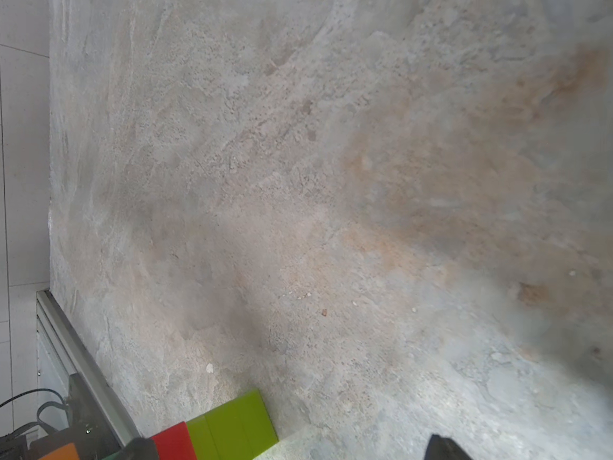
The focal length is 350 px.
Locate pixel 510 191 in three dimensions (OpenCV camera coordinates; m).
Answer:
(0.068, -0.012, 0.125)

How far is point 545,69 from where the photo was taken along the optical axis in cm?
11.7

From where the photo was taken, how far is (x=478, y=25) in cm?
12.9

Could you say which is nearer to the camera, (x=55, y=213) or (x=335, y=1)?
(x=335, y=1)

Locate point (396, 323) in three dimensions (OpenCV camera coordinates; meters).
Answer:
(0.038, 0.038, 0.154)

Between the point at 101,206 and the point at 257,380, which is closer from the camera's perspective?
the point at 257,380

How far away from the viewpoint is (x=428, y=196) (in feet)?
0.470

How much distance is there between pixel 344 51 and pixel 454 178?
0.075 m

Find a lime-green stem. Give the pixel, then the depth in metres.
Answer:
(237, 432), 0.195 metres

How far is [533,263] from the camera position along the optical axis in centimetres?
12.1

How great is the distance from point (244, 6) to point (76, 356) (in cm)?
47.1

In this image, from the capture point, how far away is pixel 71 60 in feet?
1.350

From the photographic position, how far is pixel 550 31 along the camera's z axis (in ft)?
0.382

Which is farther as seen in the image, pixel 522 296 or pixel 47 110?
pixel 47 110

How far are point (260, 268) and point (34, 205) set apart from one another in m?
0.550

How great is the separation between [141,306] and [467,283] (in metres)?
0.293

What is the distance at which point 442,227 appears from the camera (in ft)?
0.458

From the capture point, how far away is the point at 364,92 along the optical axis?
0.524 ft
